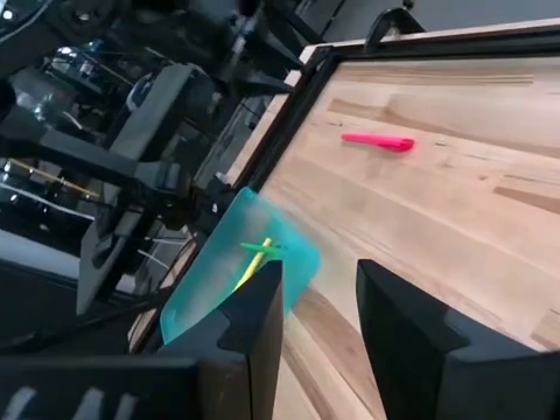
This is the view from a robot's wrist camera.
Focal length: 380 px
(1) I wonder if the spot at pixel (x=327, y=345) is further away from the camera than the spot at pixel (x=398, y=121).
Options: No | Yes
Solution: No
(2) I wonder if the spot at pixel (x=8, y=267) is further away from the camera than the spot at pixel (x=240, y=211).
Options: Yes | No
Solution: Yes
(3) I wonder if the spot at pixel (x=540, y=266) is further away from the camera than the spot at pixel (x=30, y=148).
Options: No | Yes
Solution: No
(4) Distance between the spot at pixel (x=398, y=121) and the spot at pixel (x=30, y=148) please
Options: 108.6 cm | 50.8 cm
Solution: 50.8 cm
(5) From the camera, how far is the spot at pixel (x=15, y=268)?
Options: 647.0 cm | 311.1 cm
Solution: 311.1 cm
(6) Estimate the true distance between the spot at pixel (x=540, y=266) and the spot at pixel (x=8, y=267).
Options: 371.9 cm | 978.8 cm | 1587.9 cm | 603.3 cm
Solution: 371.9 cm
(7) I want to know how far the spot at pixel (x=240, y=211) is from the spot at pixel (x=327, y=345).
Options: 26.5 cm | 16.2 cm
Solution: 26.5 cm
